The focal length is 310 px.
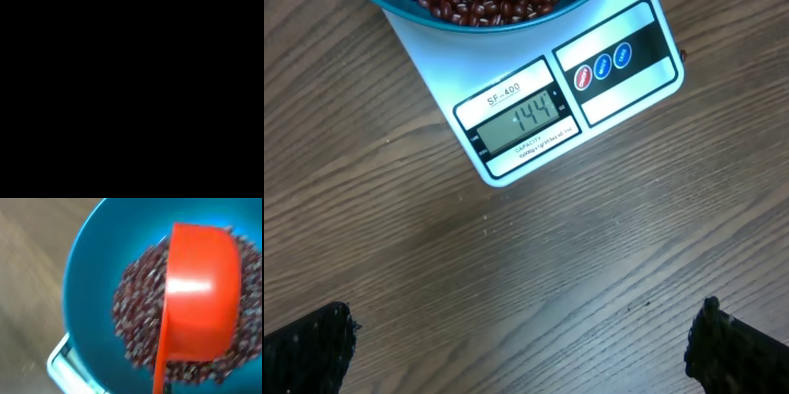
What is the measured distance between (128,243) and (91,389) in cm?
13.4

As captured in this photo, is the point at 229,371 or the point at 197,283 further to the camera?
the point at 229,371

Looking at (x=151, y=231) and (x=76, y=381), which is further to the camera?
(x=76, y=381)

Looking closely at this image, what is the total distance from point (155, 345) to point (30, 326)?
167 mm

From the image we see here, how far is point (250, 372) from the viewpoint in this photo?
8.11 inches

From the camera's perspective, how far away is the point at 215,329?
0.481 feet

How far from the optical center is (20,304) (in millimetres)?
348

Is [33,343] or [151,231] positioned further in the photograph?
[33,343]

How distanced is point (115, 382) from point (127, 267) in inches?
3.84

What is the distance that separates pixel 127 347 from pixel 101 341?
0.90 inches

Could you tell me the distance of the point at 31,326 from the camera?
0.336 metres

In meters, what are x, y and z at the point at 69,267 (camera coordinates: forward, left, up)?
(0.211, 0.040, 0.019)

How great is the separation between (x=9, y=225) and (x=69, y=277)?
20.7 centimetres

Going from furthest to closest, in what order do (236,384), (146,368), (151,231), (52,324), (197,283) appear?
(52,324) → (151,231) → (146,368) → (236,384) → (197,283)

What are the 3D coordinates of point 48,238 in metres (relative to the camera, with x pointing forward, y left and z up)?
(0.356, 0.090, 0.063)

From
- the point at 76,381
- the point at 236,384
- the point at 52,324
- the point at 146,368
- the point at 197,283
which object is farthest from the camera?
the point at 52,324

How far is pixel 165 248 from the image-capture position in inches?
9.65

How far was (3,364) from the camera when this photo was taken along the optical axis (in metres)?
0.338

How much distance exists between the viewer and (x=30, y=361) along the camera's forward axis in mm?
327

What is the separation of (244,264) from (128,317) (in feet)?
0.317

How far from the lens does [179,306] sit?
14.4 centimetres

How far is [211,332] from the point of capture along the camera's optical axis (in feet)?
0.483

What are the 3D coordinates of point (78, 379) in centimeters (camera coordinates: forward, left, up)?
(28.6, 4.7, -7.6)
